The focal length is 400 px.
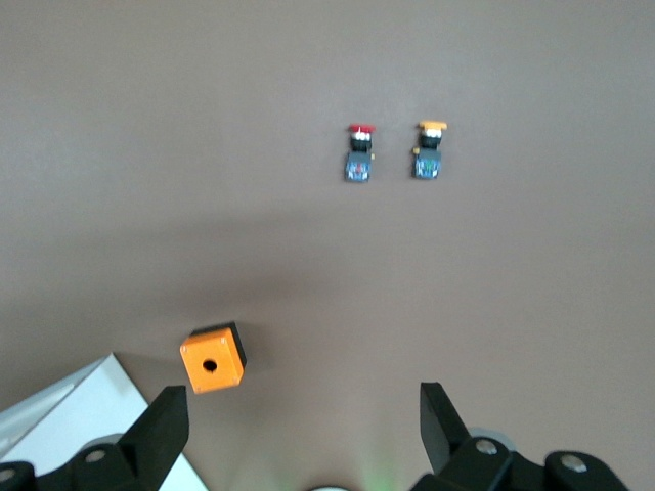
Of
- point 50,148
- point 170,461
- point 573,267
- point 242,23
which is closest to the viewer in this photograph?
point 170,461

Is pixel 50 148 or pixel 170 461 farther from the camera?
pixel 50 148

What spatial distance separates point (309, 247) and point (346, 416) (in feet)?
1.007

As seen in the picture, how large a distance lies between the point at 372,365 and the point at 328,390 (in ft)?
0.284

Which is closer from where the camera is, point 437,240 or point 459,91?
point 459,91

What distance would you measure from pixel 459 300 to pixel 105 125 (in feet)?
1.967

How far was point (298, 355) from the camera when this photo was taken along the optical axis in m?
0.656

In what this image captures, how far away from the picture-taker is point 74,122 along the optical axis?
57.2 cm

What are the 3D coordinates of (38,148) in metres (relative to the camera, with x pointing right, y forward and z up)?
(-0.431, 0.580, 0.146)

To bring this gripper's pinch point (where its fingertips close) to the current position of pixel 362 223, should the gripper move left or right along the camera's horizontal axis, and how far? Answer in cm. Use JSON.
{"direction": "right", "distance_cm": 6.1}

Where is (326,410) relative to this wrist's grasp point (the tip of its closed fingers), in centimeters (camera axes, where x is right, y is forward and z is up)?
(0.6, 51.5, -22.2)

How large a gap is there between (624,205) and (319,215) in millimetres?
470

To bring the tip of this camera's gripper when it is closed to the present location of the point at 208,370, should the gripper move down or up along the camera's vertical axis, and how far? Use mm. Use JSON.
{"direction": "down", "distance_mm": 127}

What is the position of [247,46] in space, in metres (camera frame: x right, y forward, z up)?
(-0.116, 0.551, 0.281)

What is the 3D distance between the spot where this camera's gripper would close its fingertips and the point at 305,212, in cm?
45.5

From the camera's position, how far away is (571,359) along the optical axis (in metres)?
0.662

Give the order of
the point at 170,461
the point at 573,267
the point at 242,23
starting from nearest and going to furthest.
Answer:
the point at 170,461 < the point at 242,23 < the point at 573,267

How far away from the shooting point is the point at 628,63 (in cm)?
55.9

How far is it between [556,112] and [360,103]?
0.286 meters

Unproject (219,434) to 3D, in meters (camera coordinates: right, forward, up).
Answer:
(-0.193, 0.687, -0.327)

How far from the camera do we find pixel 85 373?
2.074ft

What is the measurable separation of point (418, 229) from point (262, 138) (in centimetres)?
27.1

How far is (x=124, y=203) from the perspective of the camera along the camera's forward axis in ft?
1.964

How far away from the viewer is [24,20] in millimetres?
542

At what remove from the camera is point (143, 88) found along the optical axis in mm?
563

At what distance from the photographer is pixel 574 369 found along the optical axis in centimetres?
66.6

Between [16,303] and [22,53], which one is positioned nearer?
[22,53]
